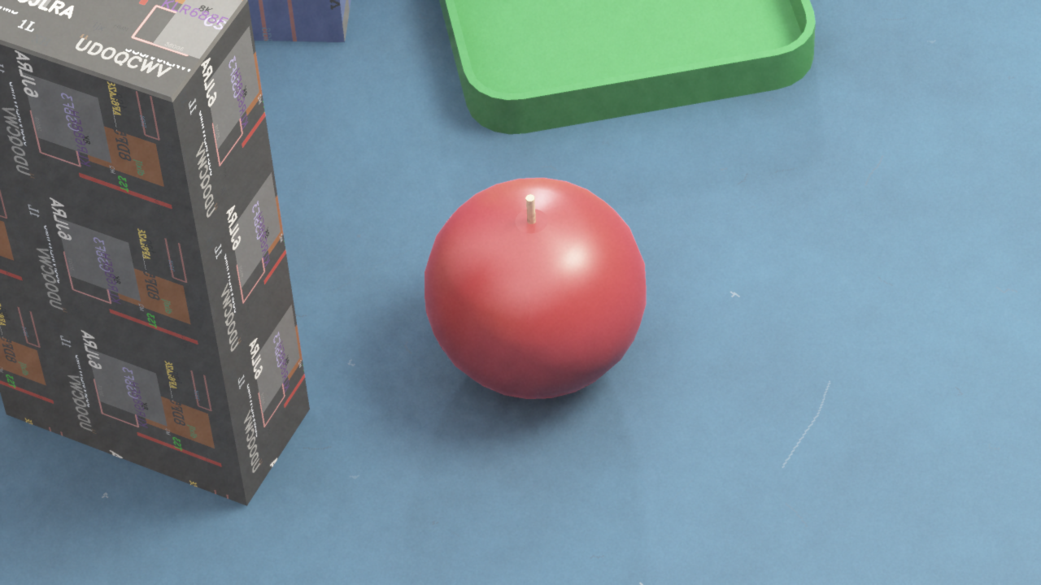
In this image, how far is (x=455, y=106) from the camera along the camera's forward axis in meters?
1.011

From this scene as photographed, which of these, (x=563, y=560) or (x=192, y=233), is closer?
(x=192, y=233)

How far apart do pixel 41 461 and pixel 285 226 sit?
0.373ft

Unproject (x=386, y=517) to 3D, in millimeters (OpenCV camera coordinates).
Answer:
(-39, 66, 908)

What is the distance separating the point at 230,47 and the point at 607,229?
0.498 feet

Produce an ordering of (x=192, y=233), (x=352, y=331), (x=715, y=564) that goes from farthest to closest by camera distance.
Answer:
1. (x=352, y=331)
2. (x=715, y=564)
3. (x=192, y=233)

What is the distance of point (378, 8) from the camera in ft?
3.418

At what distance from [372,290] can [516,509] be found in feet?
0.314

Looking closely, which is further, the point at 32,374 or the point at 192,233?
the point at 32,374

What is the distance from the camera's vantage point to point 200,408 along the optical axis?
88.2cm

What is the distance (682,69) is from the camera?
3.266 feet

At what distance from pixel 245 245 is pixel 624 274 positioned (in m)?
0.118

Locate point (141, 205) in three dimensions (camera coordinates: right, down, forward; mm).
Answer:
(-100, -23, 818)

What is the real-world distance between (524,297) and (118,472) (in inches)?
5.33

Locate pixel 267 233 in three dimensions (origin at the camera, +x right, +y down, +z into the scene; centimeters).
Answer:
(-7.0, -1.6, 86.0)

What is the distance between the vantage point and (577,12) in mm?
1032

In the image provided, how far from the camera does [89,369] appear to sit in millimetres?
894

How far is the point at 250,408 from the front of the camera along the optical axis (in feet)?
2.918

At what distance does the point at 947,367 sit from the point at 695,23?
0.529 feet

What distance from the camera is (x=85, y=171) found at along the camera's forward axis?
81.8cm

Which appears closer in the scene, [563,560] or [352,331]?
[563,560]

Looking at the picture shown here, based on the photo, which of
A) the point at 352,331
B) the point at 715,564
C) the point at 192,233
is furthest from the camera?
the point at 352,331

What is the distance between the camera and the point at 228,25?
0.794 meters
